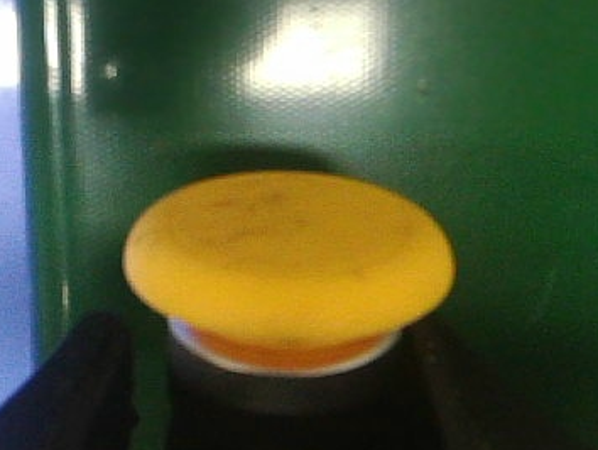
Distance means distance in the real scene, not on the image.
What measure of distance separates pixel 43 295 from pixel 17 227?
0.116 ft

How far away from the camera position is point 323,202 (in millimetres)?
124

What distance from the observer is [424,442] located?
10.3 centimetres

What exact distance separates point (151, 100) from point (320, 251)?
0.161 feet

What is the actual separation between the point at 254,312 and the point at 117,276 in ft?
0.189

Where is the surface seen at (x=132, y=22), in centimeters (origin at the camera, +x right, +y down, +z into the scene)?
(-2.8, -3.4, 13.8)

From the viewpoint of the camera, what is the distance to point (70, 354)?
0.113 metres

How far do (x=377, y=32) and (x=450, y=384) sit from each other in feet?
0.202

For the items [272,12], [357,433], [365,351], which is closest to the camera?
[357,433]

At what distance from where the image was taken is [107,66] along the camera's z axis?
5.53 inches

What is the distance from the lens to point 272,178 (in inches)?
5.16

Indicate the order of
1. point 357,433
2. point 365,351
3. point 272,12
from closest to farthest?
point 357,433
point 365,351
point 272,12

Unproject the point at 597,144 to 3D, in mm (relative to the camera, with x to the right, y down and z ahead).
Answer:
(50, -14, 144)

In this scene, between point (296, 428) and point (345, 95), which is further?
point (345, 95)

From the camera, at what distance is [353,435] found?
81 millimetres

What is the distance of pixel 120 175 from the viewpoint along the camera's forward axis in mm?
145

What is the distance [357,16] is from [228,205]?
0.131ft

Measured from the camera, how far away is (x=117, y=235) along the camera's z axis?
148 millimetres

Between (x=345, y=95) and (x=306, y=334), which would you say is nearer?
(x=306, y=334)

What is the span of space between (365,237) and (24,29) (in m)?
0.076

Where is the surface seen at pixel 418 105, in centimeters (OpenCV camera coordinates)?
(2.0, -2.0, 14.0)

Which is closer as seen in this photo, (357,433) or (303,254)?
(357,433)

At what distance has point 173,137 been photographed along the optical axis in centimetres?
14.2
